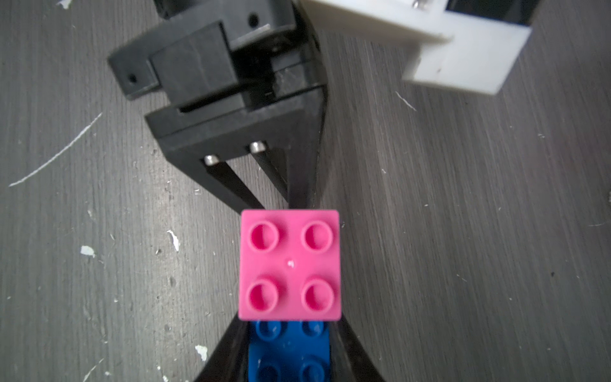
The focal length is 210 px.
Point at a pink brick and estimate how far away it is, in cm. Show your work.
Pixel: (289, 244)
Endpoints: (240, 265), (340, 265)
Apparent span = 340 - 240 = 100 px
Real span ~ 3.3 cm
Distance from the camera = focal length * real span / apparent span = 210 * 3.3 / 100 = 6.9 cm
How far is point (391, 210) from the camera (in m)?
0.168
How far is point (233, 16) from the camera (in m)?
0.065
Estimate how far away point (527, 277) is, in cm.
16.9
